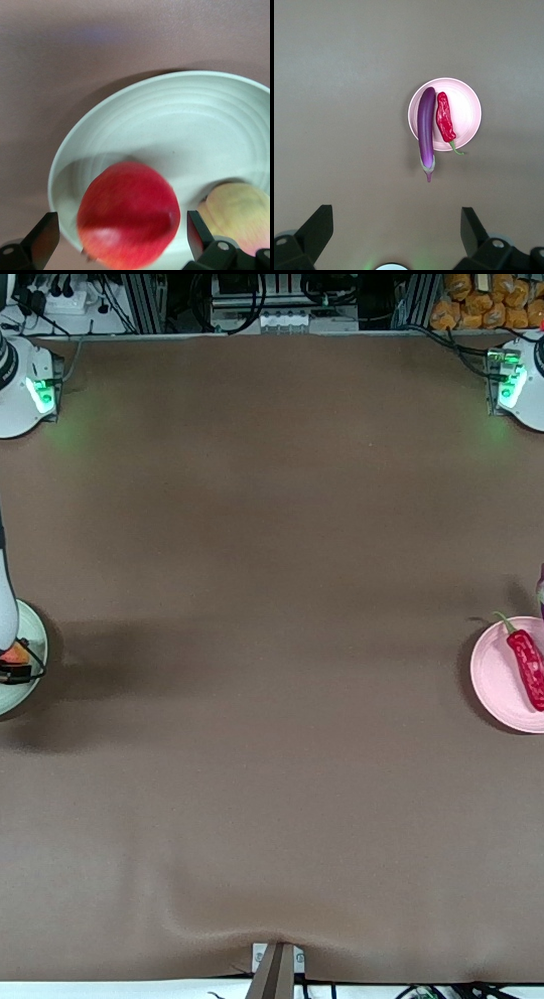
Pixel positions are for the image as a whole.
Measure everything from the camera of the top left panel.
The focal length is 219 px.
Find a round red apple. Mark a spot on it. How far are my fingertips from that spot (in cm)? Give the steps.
Where the fingertips would meet: pixel (123, 215), depth ≈ 16.4 cm
Round red apple: pixel (127, 219), depth ≈ 13.5 cm
Forward = object depth - fingertip depth = 13.5 - 16.4 = -2.9 cm
Right of the fingertips ≈ 0.5 cm
Down from the fingertips ≈ -0.8 cm
Total distance = √(forward² + right² + down²) = √((-2.9)² + 0.5² + (-0.8)²) = 3.0 cm
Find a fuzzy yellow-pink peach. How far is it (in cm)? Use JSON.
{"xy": [246, 217], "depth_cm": 17.3}
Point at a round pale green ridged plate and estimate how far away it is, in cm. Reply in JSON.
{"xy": [192, 135], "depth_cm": 18.5}
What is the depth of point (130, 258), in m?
0.136
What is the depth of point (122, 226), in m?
0.134
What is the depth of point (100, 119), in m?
0.163
